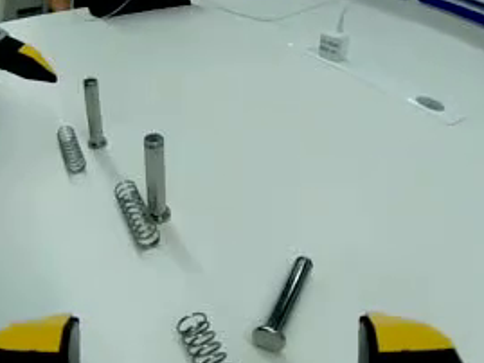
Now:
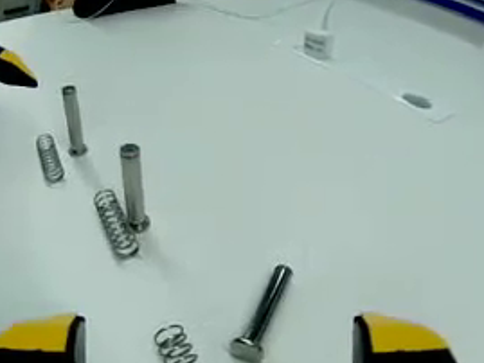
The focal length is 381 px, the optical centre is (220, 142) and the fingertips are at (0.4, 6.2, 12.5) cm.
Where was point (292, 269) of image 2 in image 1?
[312, 261]
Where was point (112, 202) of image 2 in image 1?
[133, 193]
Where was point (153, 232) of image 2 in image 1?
[173, 223]
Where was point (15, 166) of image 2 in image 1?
[30, 159]
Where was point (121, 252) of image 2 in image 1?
[142, 242]
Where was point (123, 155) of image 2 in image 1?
[146, 145]
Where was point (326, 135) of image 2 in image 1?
[341, 134]
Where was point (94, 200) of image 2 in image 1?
[115, 191]
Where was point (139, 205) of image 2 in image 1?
[160, 196]
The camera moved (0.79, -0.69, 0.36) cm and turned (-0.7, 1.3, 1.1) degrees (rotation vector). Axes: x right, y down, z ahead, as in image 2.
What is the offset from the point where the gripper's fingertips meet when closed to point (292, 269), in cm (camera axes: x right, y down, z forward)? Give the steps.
Match in image 1: (312, 261)
Lens distortion: small
Corrected for the turn = (312, 261) rotated by (0.7, -1.3, -1.1) degrees = (305, 254)
Shift in y = 254 - 269 = -15 px
Pixels from centre = 254 - 142 = 112 px
Depth = (focal length · move down - pixels from centre · move ahead) / shift = (381 · (-0.69) - 112 · 0.36) / (-15) = (-262.89 - 40.32) / (-15) = -303.21 / (-15) = 20.2 cm
Right of the camera ≈ 4.0 cm
Down from the camera ≈ 7.1 cm
Offset = (right, down, depth) - fingertips = (4.0, 7.1, 20.2) - (0.4, 6.2, 12.5) = (3.6, 0.9, 7.7) cm
Between the fingers? no
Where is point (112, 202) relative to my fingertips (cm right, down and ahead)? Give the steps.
Match in image 1: (133, 193)
Lens distortion: too large to triangulate
Estimated depth ≈ 24.0 cm
Right of the camera ≈ -7.1 cm
Down from the camera ≈ 3.9 cm
Offset = (right, down, depth) - fingertips = (-7.1, 3.9, 24.0) - (0.4, 6.2, 12.5) = (-7.5, -2.3, 11.5) cm
Between the fingers? no
